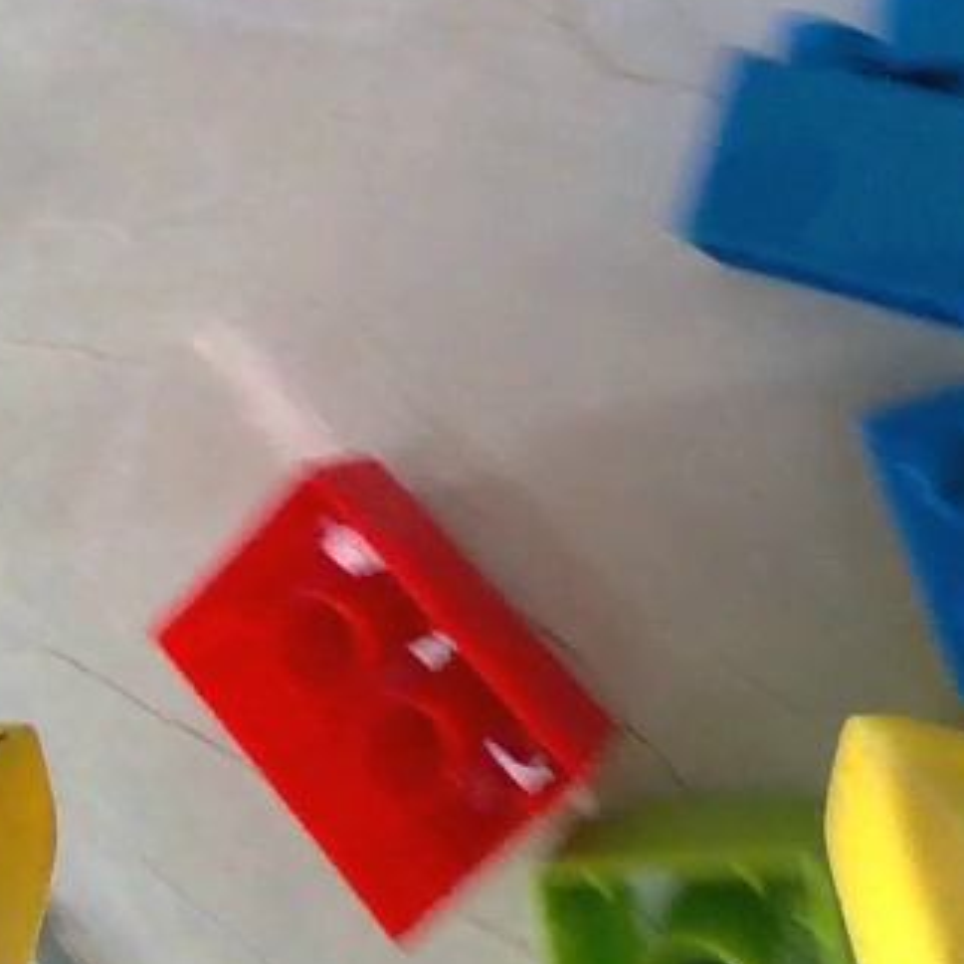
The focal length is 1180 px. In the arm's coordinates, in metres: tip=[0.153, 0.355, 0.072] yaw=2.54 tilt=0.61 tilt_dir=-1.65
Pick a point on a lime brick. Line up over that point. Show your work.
Lime brick: pixel (687, 950)
Going straight down, the gripper lands at: (564, 668)
Offset right in the picture ≈ 0.014 m
Offset up in the picture ≈ -0.028 m
Picture right, in the arm's axes = (cos(yaw), sin(yaw)) = (cos(2.54), sin(2.54)) = (-0.824, 0.566)
Picture up, in the arm's axes = (-sin(yaw), cos(yaw)) = (-0.566, -0.824)
Move = offset right × picture right + offset up × picture up = 0.014 × (-0.824, 0.566) + (-0.028) × (-0.566, -0.824) = (0.004, 0.031) m
New position = tip + move = (0.153, 0.355) + (0.004, 0.031) = (0.157, 0.386) m
Distance to move = √(0.004² + 0.031²) = 0.031 m
Already lined up (within 0.02 m)? 0.031 ≥ 0.02, so no
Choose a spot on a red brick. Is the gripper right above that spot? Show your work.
Red brick: pixel (389, 681)
Going straight down, the gripper lands at: (564, 668)
Offset right in the picture ≈ -0.020 m
Offset up in the picture ≈ -0.001 m
Picture right, in the arm's axes = (cos(yaw), sin(yaw)) = (cos(2.54), sin(2.54)) = (-0.824, 0.566)
Picture up, in the arm's axes = (-sin(yaw), cos(yaw)) = (-0.566, -0.824)
Move = offset right × picture right + offset up × picture up = -0.020 × (-0.824, 0.566) + (-0.001) × (-0.566, -0.824) = (0.017, -0.010) m
New position = tip + move = (0.153, 0.355) + (0.017, -0.010) = (0.170, 0.345) m
Distance to move = √(0.017² + (-0.010)²) = 0.01972 m
Lined up (within 0.02 m)? 0.01972 < 0.02, so yes
